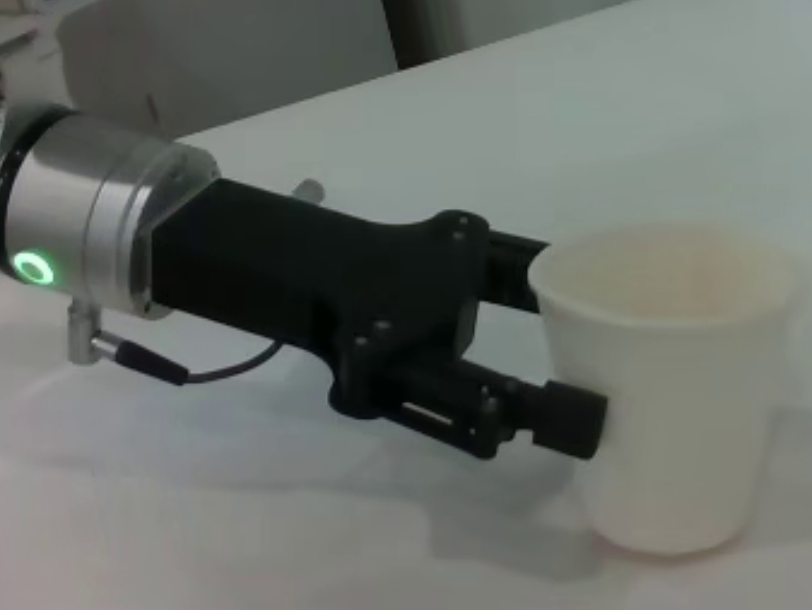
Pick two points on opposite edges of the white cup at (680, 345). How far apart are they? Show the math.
Actual size ≈ 9.7 cm
Edges: (653, 225), (726, 540)
Size in the image = √((726 - 653)² + (540 - 225)²) = 323 px
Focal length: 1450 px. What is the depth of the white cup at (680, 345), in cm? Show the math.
Distance = focal length · actual size / size in the image = 1450 · 9.7 / 323 = 43.5 cm
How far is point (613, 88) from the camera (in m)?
0.770
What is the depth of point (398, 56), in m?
2.378
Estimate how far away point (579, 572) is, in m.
0.438
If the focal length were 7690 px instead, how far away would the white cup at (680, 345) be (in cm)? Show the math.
Distance = focal length · actual size / size in the image = 7690 · 9.7 / 323 = 230.9 cm
